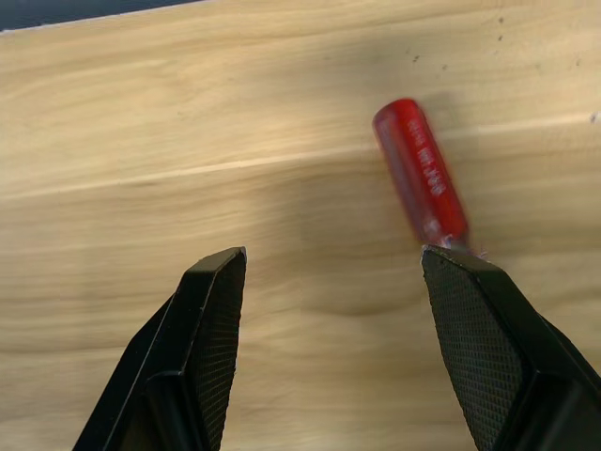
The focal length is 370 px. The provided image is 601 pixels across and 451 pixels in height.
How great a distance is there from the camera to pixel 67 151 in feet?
0.577

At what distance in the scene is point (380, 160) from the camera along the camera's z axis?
0.156 metres

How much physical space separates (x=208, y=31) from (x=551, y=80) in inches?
6.33

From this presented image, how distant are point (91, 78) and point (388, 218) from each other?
163mm

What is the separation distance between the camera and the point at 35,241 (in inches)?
6.49

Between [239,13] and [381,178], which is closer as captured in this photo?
[381,178]

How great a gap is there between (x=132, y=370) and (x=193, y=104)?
0.465 feet

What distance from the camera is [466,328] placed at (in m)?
0.076

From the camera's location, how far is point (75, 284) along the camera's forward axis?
0.157 metres

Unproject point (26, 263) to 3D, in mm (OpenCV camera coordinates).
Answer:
(-122, 16, 162)

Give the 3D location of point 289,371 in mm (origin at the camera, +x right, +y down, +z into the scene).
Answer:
(-4, 51, 131)

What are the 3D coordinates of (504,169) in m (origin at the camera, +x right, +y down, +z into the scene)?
(0.083, -0.024, 0.148)

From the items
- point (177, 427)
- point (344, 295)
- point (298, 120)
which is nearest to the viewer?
point (177, 427)

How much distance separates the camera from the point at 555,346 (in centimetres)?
6.2

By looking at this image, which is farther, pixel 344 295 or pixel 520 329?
pixel 344 295

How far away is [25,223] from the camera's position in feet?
0.550

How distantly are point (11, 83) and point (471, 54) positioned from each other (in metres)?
0.228

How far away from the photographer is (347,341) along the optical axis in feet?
0.433

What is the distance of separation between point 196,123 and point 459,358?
14.6 cm

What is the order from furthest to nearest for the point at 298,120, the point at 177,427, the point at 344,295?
the point at 298,120 → the point at 344,295 → the point at 177,427

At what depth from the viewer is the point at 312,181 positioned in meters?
0.157

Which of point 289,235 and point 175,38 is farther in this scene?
point 175,38
